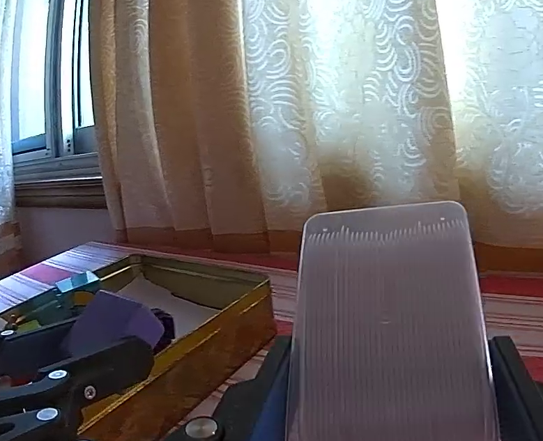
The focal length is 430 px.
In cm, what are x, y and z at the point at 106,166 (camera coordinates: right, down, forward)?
(-28.7, -9.0, 69.6)

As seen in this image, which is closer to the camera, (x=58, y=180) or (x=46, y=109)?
(x=58, y=180)

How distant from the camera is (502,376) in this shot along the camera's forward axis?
0.276 feet

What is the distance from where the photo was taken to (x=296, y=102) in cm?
48.8

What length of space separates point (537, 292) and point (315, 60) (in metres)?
0.378

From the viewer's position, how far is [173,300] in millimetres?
439

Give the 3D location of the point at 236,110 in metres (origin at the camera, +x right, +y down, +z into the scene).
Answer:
(-0.048, -0.137, 0.531)

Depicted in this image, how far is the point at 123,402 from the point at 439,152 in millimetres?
379

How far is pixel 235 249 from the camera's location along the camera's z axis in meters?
0.598

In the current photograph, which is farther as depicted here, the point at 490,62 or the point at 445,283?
the point at 490,62

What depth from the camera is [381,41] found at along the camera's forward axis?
42.2cm

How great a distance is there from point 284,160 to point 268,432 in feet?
1.446

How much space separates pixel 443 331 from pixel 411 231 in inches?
1.29

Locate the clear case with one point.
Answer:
(389, 334)

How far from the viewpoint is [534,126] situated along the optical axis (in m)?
0.369

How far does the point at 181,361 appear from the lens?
268mm

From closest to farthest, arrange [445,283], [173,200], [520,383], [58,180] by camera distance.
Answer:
[520,383]
[445,283]
[173,200]
[58,180]

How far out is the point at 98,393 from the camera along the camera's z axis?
0.140 m
